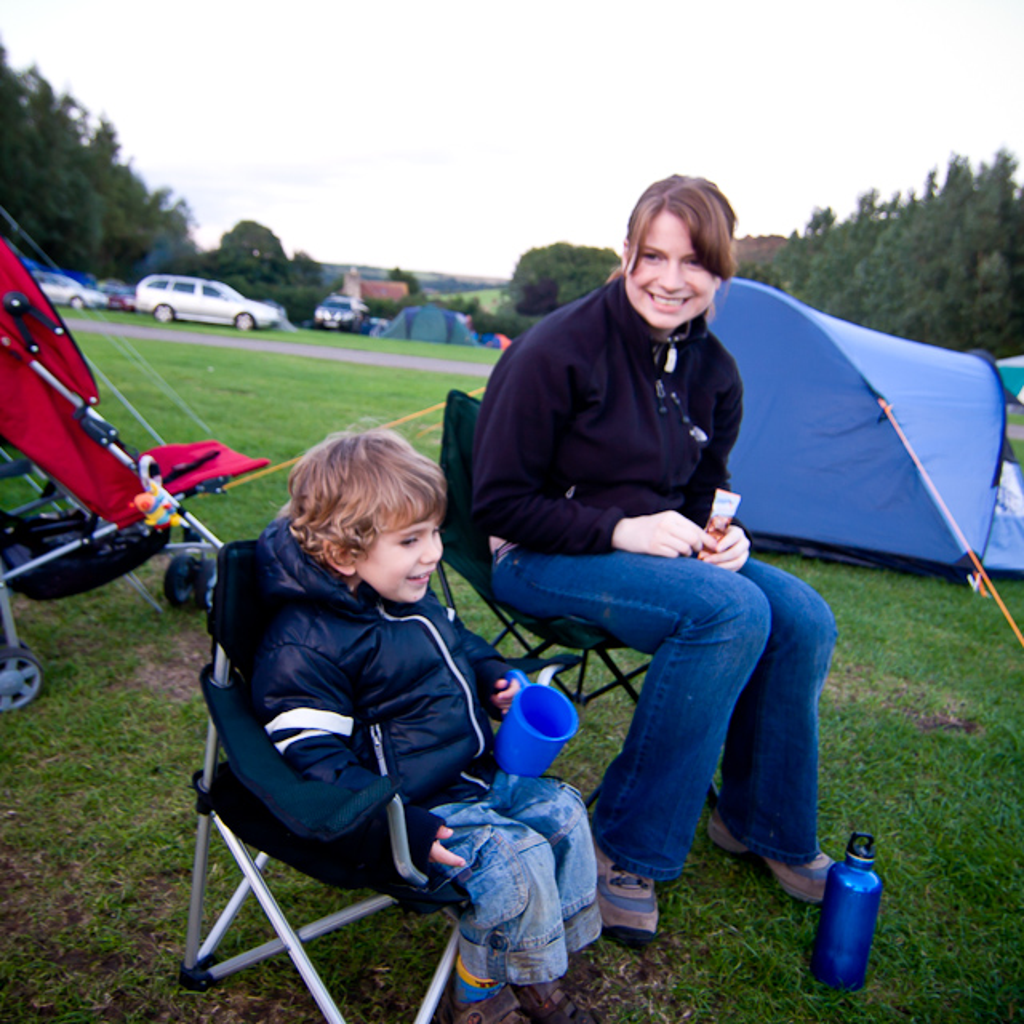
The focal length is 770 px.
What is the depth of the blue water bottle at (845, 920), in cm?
157.9
